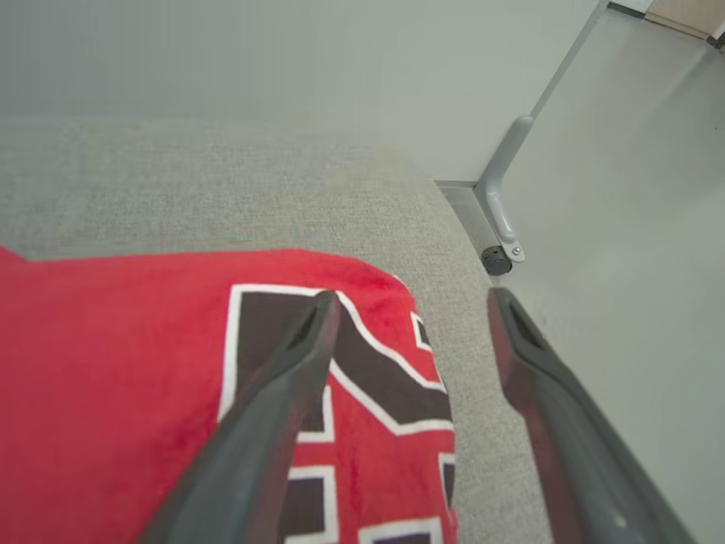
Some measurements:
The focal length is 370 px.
**Need depth of pixel <211, 23> from the camera. Use mm.**
448 mm.

**Which sits further from the lens, pixel <98, 80> or pixel <368, 68>?**
Pixel <368, 68>.

**Does the camera see pixel <503, 520> from a shorter distance than pixel <385, 88>? Write 1 for yes and 0 for no.**
1

**Pixel <544, 72> or pixel <273, 34>, which one's closer?**
Pixel <273, 34>.

**Please determine how far apart pixel <211, 23> and pixel <385, 88> are. Use mm.**
247 mm.

**Could you work out the distance between pixel <273, 34> and pixel <368, 68> (mm)?**
137 mm.

**Please determine how far apart pixel <544, 72> and pixel <98, 80> are. Use mm.**
668 mm.

